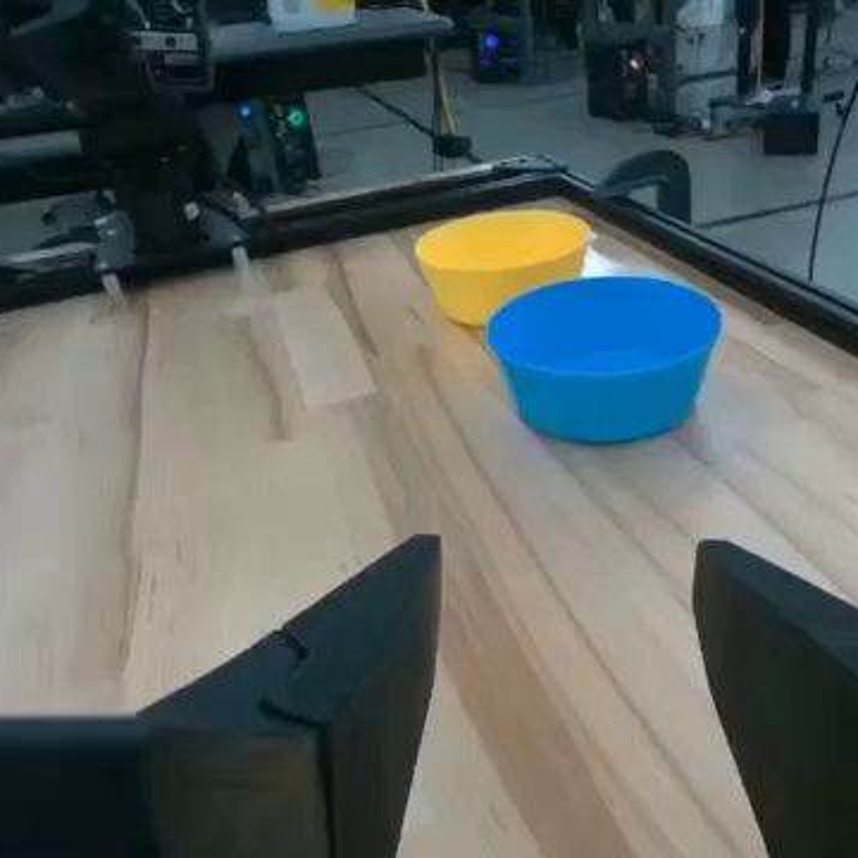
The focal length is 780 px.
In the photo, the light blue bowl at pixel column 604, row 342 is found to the right of the gripper.
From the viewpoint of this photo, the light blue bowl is 17.7 in away.
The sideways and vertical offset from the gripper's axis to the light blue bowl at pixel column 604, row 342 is 1.6 in right and 2.1 in down.
